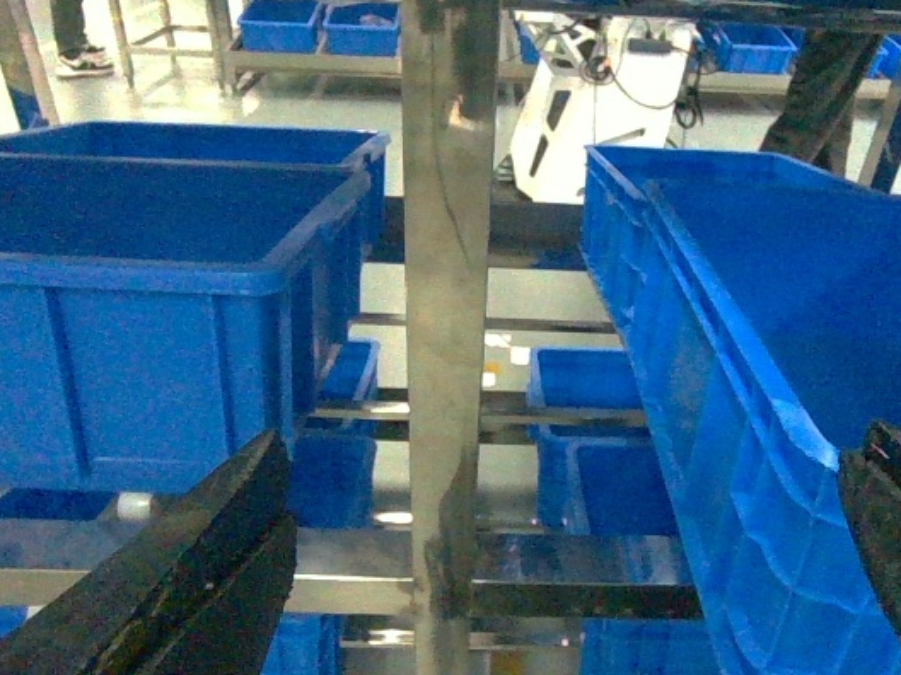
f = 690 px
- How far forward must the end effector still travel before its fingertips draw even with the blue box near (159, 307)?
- 28.2 centimetres.
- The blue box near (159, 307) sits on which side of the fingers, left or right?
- Left.
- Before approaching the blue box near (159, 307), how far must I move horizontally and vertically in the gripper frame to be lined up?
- 22.3 centimetres to the left, then 15.7 centimetres down.
